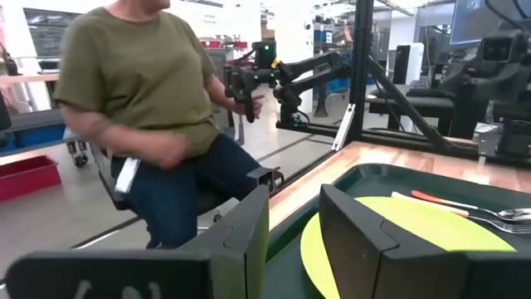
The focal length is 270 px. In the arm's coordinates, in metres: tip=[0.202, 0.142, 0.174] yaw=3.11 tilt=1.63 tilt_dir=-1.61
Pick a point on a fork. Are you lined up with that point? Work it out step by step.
Fork: at (513, 228)
Where the gripper would land if it went straight down: below the picture
Gap right in the picture ≈ 0.334 m
Gap up in the picture ≈ 0.232 m
Picture right, in the arm's axes = (cos(yaw), sin(yaw)) = (cos(3.11), sin(3.11)) = (-1.000, 0.032)
Picture up, in the arm's axes = (-sin(yaw), cos(yaw)) = (-0.032, -1.000)
Move = gap right · picture right + gap up · picture up = 0.334 · (-1.000, 0.032) + 0.232 · (-0.032, -1.000) = (-0.341, -0.221) m
New position = tip + move = (0.202, 0.142) + (-0.341, -0.221) = (-0.139, -0.079) m
Distance to move = √((-0.341)² + (-0.221)²) = 0.406 m
Lined up (within 0.02 m)? 0.406 ≥ 0.02, so no
